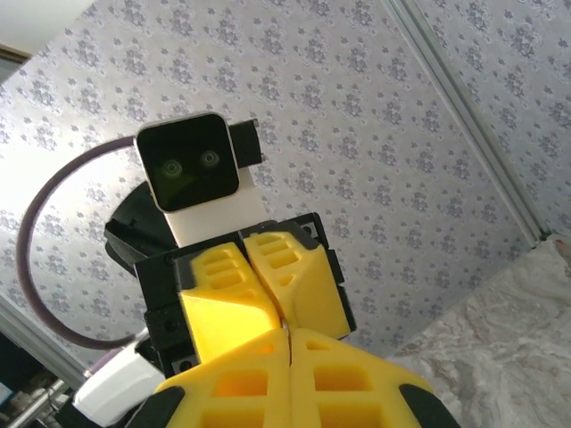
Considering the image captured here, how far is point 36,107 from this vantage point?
663 millimetres

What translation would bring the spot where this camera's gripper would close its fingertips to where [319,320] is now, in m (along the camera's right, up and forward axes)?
(0.009, 0.002, 0.015)

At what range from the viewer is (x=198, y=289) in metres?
0.12

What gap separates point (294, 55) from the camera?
2.253ft

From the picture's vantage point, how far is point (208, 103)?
691mm

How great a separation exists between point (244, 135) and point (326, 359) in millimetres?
125

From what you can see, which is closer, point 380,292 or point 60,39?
point 60,39

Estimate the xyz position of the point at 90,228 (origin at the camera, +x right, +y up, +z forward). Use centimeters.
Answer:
(-40.9, -3.0, 72.2)

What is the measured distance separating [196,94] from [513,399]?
2.509 feet

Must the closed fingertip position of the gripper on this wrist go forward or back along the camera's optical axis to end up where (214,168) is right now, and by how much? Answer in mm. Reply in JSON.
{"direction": "forward", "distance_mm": 80}

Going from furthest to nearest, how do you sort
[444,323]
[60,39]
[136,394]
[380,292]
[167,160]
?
[380,292]
[444,323]
[60,39]
[136,394]
[167,160]

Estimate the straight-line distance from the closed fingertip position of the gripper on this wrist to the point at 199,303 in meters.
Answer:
0.03

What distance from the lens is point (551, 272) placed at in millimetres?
680

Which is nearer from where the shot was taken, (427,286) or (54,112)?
(54,112)

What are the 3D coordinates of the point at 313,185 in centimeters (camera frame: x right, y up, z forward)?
(5.8, 6.1, 74.7)

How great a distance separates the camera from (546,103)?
54.7 centimetres

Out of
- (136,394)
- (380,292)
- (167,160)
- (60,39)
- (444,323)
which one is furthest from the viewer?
(380,292)

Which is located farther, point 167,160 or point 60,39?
point 60,39

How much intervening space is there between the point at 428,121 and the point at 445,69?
0.342ft

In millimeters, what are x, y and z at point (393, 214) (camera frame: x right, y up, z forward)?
(237, 0, 777)

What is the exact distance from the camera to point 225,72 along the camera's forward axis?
68.2 cm

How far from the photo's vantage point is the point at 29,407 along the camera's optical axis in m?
0.87

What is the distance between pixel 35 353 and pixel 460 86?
1057 millimetres

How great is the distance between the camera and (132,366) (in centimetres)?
33.0

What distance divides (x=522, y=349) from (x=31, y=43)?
10.228ft

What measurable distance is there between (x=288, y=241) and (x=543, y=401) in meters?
0.60

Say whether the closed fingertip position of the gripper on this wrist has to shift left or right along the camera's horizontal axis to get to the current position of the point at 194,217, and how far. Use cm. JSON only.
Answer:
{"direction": "left", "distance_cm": 4.8}
